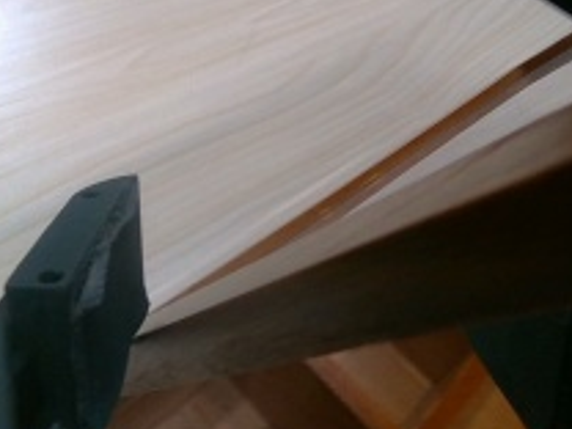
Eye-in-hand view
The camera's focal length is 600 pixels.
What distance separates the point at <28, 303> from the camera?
7 cm
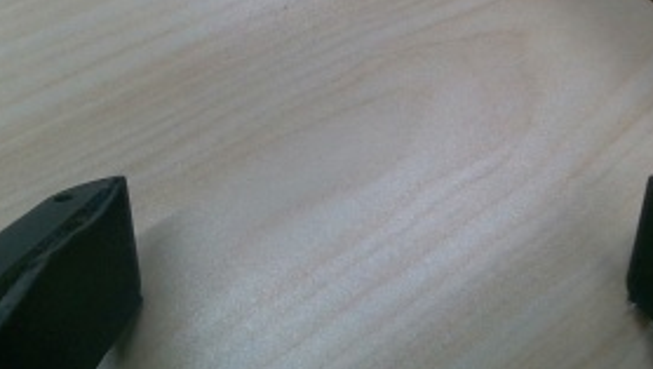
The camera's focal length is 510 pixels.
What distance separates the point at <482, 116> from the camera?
11 cm
